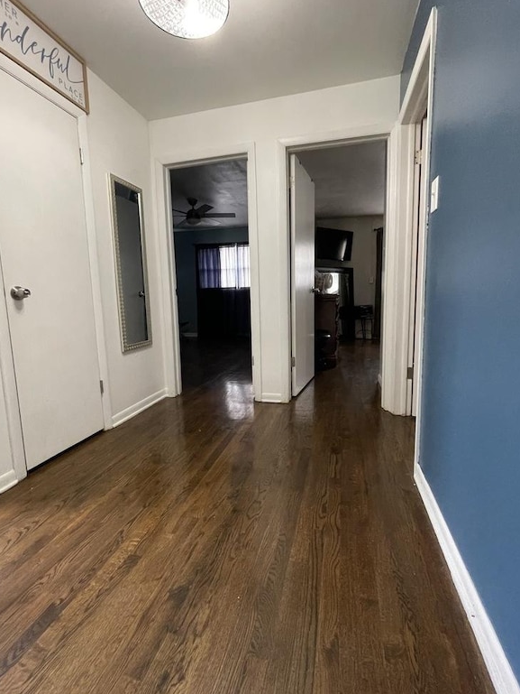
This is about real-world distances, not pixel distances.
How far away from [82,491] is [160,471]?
364 mm

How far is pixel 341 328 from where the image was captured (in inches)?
246

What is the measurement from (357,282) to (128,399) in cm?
503

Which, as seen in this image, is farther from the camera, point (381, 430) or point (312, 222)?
point (312, 222)

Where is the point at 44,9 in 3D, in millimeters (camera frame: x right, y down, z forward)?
(-1086, -1703, 1615)

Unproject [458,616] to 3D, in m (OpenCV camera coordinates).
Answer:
(0.56, 0.76, 0.94)

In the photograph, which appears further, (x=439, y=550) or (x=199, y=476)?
(x=199, y=476)

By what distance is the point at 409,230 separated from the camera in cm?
221

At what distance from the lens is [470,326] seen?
95 centimetres

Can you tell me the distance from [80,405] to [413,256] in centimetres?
242

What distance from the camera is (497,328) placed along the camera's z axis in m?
0.79

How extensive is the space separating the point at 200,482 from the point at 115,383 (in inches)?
44.9

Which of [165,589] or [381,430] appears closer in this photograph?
[165,589]

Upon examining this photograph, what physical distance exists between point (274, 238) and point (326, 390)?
1.43m

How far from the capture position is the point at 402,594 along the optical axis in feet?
3.32

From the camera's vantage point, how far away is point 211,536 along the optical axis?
128 centimetres

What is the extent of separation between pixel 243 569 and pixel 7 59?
8.12 feet

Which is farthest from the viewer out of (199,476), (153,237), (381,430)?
(153,237)

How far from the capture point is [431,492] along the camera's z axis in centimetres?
134

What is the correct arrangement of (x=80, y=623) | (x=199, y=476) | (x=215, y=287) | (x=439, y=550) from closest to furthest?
(x=80, y=623)
(x=439, y=550)
(x=199, y=476)
(x=215, y=287)

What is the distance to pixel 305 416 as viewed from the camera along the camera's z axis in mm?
2429

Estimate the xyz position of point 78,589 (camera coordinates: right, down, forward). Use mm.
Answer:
(-572, 765, 1073)

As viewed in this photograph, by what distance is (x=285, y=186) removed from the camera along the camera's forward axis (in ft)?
8.13
